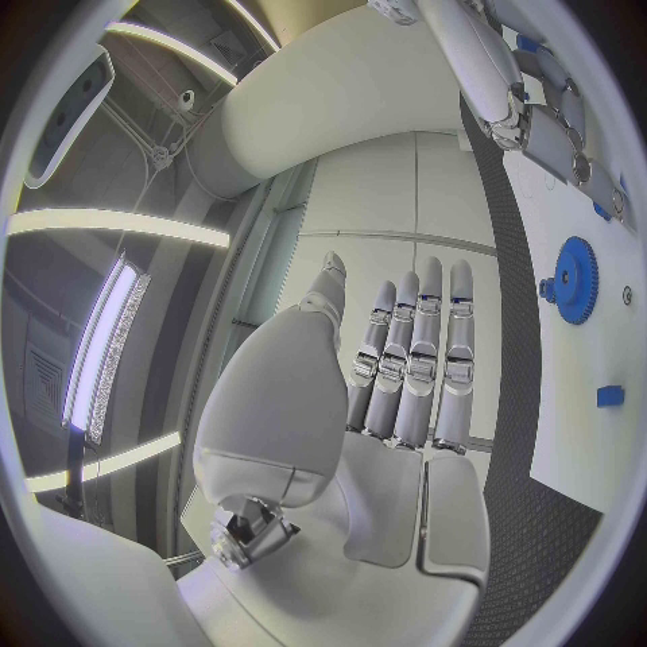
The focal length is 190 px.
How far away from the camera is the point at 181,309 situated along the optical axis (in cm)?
155.5

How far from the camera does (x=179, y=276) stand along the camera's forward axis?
5.013ft

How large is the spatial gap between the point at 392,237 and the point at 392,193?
0.308 metres

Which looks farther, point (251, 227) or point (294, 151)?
point (251, 227)

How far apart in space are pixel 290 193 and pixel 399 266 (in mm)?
1729

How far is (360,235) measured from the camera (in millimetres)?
1147

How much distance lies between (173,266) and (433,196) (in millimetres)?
2335

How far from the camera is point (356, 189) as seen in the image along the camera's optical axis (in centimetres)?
123.9

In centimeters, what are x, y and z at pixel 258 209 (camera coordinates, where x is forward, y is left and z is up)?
(185.0, 77.9, 108.5)

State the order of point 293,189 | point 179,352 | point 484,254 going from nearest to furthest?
point 484,254 → point 179,352 → point 293,189

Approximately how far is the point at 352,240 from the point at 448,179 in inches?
30.44

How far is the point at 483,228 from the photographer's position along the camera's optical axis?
78.6 centimetres

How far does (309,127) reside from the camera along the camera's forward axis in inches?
42.08

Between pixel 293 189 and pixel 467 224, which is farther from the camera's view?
pixel 293 189

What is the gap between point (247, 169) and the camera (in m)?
1.395

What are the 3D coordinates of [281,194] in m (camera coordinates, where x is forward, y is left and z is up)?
(2.069, 0.577, 1.363)

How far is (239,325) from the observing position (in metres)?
1.802
